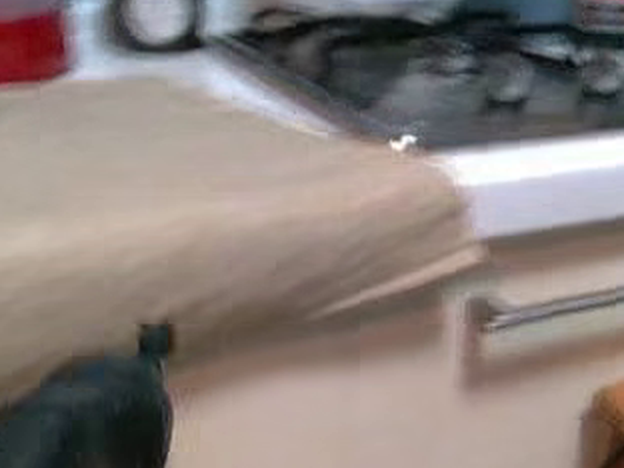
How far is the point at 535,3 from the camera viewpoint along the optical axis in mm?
812

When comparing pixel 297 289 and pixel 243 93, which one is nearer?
pixel 297 289

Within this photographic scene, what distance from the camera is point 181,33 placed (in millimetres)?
778

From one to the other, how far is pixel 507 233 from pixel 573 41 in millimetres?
425

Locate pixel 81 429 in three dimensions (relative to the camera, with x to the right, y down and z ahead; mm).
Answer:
(-21, 18, 75)

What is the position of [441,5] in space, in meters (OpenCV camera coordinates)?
(0.117, -0.206, 0.745)

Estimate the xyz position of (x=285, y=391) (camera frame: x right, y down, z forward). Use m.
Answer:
(-0.015, 0.087, 0.443)

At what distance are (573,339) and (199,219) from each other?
0.877ft

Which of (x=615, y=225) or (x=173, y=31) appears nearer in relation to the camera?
(x=615, y=225)

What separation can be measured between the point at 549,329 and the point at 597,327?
40 millimetres

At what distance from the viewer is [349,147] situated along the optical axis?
0.458 m

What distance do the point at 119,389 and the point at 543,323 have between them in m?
0.445

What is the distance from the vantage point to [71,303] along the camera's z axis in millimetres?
355

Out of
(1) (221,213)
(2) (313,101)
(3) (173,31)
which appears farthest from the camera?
(3) (173,31)

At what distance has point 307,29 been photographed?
29.21 inches

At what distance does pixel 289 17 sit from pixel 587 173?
1.265 feet

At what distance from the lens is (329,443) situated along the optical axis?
1.537ft

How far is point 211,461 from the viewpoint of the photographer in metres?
0.441

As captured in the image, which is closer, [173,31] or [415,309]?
[415,309]

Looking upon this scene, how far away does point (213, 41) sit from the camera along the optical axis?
30.42 inches

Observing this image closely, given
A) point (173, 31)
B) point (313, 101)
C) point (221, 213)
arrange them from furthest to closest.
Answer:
point (173, 31)
point (313, 101)
point (221, 213)

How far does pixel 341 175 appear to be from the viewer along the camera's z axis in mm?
419

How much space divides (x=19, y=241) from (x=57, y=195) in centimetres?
4.9
